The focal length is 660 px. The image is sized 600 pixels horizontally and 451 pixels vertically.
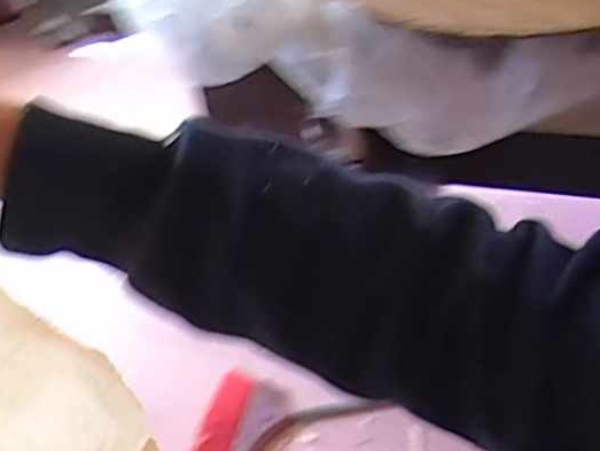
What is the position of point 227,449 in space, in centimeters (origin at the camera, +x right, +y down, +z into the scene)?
(-12.7, 40.4, 123.8)

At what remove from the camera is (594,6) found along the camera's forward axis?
0.782 metres

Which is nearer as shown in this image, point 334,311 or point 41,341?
point 334,311

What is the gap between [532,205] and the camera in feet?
5.244

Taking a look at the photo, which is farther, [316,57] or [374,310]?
[316,57]

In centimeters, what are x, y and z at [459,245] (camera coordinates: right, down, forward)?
(7.2, 0.9, 29.6)

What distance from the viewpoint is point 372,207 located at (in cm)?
29.5

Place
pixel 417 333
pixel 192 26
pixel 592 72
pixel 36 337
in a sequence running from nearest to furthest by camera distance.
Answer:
pixel 417 333, pixel 36 337, pixel 592 72, pixel 192 26

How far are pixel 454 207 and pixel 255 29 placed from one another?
60.7 centimetres

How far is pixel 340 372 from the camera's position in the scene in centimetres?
32.0

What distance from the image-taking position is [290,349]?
0.314 metres

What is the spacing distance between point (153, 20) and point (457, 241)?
74.7cm

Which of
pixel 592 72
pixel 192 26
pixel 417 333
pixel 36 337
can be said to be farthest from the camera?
pixel 192 26

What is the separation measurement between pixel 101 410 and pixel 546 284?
25.0 cm

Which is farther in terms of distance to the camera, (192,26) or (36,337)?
(192,26)

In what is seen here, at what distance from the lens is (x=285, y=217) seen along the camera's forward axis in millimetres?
289

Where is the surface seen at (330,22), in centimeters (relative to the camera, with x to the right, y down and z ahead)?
(3.8, -24.4, 79.0)

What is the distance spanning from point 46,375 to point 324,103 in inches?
21.06

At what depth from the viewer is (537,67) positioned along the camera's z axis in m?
0.736

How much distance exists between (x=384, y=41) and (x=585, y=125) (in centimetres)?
33.5

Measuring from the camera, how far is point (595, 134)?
910 millimetres

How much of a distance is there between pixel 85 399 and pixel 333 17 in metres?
0.558

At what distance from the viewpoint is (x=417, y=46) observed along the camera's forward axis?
751mm
